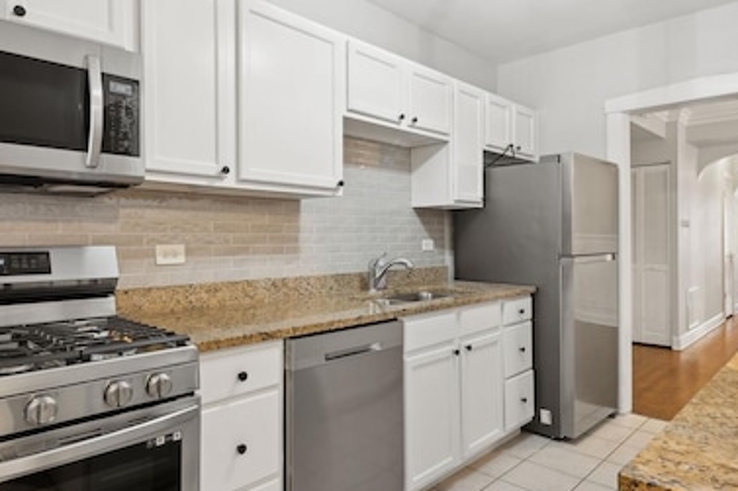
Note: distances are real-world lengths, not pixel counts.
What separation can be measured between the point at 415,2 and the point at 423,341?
207cm

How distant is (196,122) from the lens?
1930 mm

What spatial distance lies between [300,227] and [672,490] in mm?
2227

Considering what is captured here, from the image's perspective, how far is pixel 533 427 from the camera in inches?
131

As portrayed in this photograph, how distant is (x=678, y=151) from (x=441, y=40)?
3.66 metres

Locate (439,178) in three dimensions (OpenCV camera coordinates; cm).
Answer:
(43, -41, 325)

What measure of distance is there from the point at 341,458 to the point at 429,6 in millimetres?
2650

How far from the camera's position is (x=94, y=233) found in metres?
1.97

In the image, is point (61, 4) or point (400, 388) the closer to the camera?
point (61, 4)

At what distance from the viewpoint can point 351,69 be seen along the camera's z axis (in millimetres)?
2544

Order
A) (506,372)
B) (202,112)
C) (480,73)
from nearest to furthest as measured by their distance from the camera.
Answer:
(202,112) → (506,372) → (480,73)

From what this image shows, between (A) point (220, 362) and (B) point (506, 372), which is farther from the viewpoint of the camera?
(B) point (506, 372)

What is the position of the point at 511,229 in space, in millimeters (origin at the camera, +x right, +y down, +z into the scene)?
(904, -103, 3395)

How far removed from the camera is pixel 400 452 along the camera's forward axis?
2.28 meters

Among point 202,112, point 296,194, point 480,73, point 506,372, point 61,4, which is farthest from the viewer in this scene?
point 480,73

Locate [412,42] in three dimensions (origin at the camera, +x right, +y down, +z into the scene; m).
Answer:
(0.28, -1.36, 3.50)

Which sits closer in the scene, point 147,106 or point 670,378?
point 147,106

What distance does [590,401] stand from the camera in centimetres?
335

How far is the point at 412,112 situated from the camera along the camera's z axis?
290 cm

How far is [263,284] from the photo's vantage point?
2.51 metres

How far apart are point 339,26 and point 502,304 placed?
1.84 meters

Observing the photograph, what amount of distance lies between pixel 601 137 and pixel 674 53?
2.15ft

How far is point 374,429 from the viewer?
2147 millimetres
